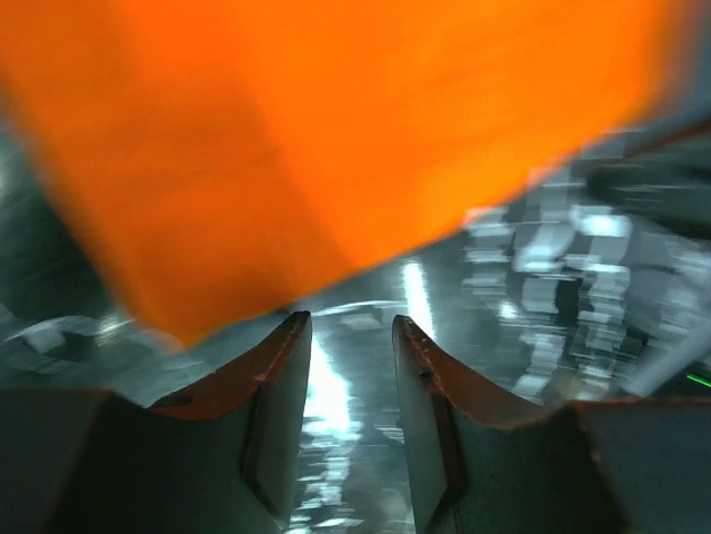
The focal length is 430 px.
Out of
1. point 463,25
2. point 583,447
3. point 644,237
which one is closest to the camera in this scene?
point 583,447

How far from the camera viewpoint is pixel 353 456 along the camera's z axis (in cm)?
21.1

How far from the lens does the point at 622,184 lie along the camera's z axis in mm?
165

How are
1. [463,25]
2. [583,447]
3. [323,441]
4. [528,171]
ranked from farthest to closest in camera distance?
[323,441]
[528,171]
[463,25]
[583,447]

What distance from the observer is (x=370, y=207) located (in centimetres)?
12.1

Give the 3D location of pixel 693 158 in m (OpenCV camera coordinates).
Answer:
(0.116, -0.039, 0.148)

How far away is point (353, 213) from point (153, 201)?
0.050m

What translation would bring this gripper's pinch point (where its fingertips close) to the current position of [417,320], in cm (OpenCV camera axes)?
(2.8, 0.2, 3.8)

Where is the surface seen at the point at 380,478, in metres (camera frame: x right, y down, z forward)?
(0.013, 0.112, 0.233)

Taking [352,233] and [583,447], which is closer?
[583,447]

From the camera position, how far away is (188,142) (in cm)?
9.6

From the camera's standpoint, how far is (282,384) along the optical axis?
9.9cm

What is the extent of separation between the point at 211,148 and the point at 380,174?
0.044m

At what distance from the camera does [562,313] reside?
248 millimetres

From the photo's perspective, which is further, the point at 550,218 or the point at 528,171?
the point at 550,218

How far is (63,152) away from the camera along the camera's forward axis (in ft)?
0.289

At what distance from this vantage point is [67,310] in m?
0.114

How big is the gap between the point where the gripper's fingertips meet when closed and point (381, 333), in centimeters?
3.3

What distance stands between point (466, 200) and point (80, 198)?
0.337 ft

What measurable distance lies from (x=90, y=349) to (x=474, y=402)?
10.7 cm

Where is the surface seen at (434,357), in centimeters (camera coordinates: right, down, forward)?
(1.9, 2.1, 10.3)

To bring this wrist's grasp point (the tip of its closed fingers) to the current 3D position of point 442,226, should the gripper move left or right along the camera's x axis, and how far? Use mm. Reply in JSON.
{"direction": "right", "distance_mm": 29}

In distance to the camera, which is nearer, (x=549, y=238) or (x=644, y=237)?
(x=549, y=238)

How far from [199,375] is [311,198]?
0.075m

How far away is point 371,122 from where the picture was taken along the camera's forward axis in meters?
0.112

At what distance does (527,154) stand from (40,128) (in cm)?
12.9

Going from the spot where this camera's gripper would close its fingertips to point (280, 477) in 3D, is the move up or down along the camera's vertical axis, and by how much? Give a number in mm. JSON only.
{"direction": "down", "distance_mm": 28}
